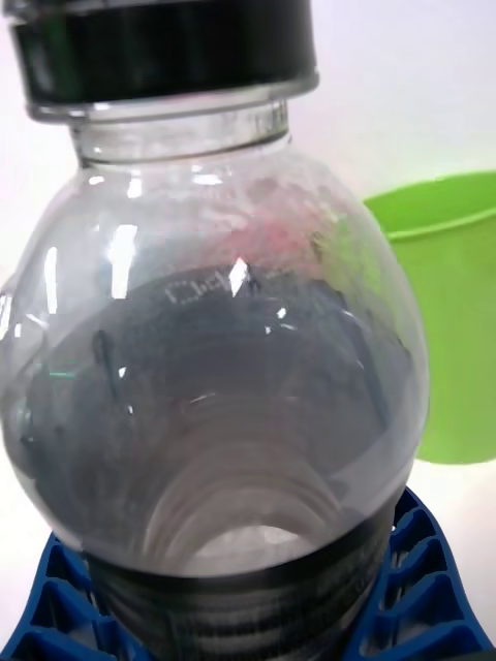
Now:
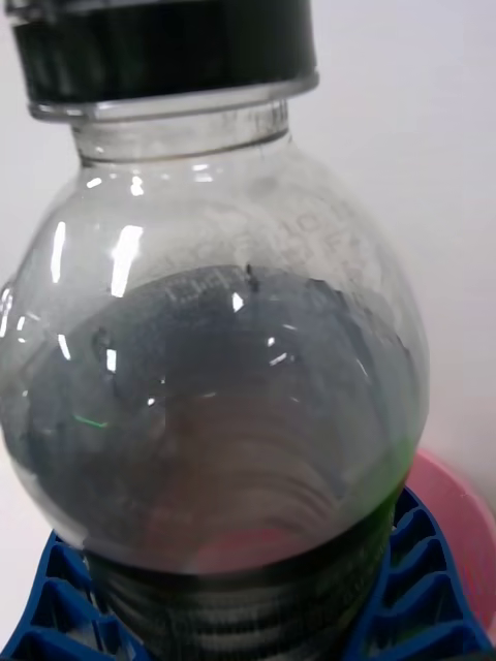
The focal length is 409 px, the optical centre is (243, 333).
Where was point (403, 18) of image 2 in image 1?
out of view
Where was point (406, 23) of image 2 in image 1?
out of view
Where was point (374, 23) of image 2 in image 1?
out of view
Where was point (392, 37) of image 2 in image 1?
out of view
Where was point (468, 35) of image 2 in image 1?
out of view
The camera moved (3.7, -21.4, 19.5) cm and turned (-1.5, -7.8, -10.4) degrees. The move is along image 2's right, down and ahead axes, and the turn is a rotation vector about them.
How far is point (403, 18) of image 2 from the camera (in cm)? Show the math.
In image 1: out of view, so can't triangulate
Depth by eye: about 18.0 cm
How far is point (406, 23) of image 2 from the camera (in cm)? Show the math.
In image 1: out of view, so can't triangulate
Depth by eye: about 18.0 cm
